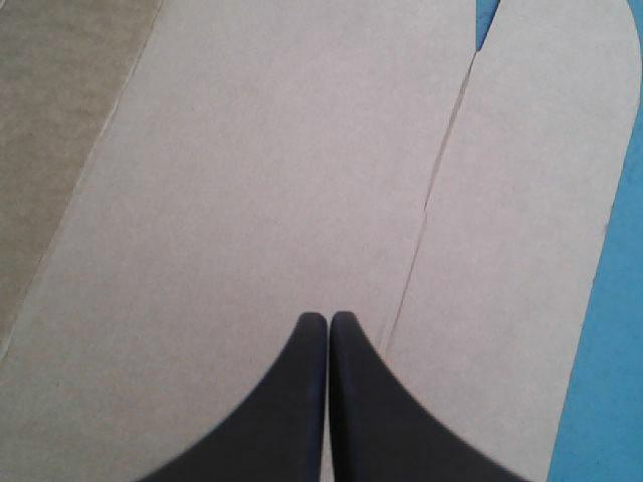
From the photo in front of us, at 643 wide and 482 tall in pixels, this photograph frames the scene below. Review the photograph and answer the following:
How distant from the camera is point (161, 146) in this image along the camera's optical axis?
259mm

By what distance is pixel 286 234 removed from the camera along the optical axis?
0.251 meters

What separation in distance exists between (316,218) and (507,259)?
10.4 cm

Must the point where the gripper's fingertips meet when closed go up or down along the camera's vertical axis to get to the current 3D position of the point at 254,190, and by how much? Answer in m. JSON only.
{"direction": "up", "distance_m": 0.046}

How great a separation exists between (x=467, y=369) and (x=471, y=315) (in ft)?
0.085

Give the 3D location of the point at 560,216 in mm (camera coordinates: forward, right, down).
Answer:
(276, 132, -1)

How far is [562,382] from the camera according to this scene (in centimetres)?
25.4

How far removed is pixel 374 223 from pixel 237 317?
83mm

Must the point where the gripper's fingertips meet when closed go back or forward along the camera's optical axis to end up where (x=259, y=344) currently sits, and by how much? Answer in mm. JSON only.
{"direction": "forward", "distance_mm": 115}

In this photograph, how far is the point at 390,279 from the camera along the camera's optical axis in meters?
0.250

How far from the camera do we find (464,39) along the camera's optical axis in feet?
0.950

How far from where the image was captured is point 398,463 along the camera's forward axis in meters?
0.063

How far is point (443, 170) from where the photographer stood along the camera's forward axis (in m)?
0.268

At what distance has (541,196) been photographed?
27.6 cm

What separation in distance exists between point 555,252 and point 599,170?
5.7 cm

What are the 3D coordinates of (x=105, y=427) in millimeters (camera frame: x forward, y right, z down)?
(228, -97, 95)

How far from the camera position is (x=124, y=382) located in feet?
0.758

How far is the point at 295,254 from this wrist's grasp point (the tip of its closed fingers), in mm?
128

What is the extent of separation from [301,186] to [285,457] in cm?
19.9

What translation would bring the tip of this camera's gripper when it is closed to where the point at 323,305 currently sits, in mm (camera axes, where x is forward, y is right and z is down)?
(121, 0, 11)

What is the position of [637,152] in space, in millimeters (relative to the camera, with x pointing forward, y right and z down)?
(286, 181, -38)

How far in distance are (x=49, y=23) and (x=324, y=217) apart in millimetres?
182
